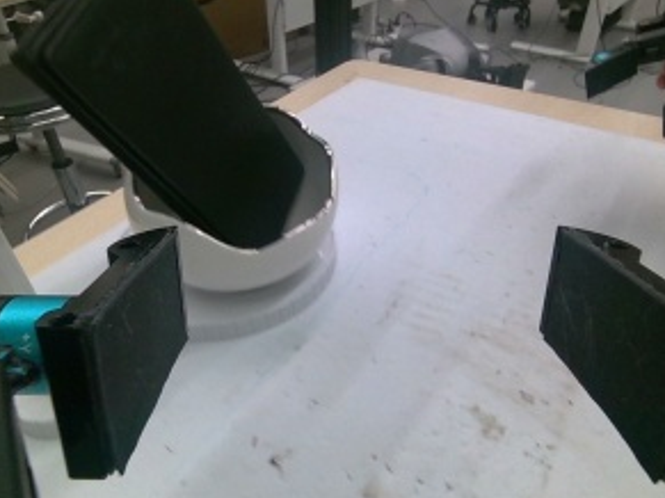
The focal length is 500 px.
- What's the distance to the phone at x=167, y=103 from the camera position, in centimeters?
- 25.3 cm
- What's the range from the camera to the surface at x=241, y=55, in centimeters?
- 261.6 cm
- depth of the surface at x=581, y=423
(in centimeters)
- 27.2 cm
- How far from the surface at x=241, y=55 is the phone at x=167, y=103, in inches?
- 101.5 in
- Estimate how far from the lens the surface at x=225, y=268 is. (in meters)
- 0.288 m
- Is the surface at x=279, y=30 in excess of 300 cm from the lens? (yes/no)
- No
